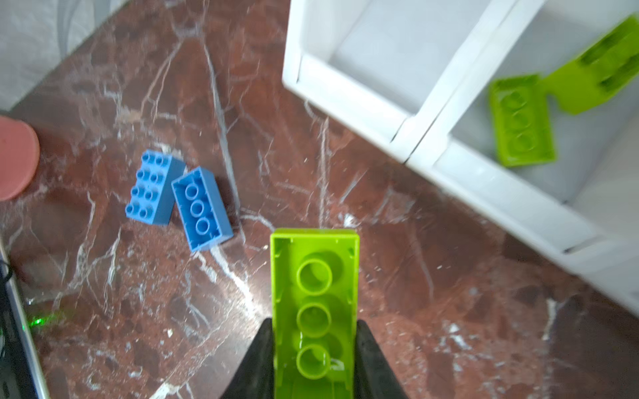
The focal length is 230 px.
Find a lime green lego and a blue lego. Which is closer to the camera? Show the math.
Lime green lego: pixel (314, 255), depth ≈ 8.3 cm
Blue lego: pixel (149, 208), depth ≈ 21.3 cm
Comparison: 8.3 < 21.3
Answer: lime green lego
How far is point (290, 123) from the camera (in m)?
0.218
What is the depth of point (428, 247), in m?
0.181
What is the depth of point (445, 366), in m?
0.168
